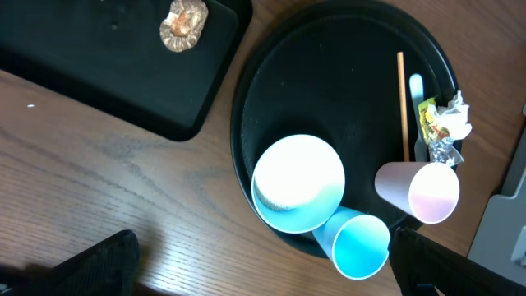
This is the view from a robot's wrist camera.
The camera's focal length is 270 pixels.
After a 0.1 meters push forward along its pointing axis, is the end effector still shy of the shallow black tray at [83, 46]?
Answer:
Yes
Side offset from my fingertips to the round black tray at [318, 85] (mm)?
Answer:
73 millimeters to the right.
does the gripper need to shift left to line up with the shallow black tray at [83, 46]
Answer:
Yes
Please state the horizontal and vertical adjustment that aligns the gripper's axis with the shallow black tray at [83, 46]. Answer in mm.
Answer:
Go 202 millimeters to the left and 45 millimeters up.
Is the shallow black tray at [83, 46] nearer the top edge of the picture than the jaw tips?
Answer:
Yes.
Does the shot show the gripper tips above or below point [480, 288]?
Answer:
The gripper tips appear above point [480, 288] in the shot.
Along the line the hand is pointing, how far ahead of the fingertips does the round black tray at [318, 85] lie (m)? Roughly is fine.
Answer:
Estimated 0.30 meters.
